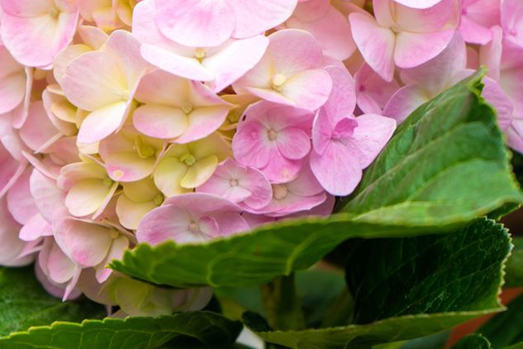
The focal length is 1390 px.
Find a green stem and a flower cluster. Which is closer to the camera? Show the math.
Green stem: at (282, 303), depth ≈ 42.5 cm
Flower cluster: at (233, 30), depth ≈ 37.3 cm
Comparison: 37.3 < 42.5
Closer: flower cluster
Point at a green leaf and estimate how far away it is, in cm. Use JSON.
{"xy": [383, 205], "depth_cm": 34.9}
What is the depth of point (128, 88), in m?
0.375
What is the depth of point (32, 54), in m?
0.390
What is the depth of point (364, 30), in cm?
38.2
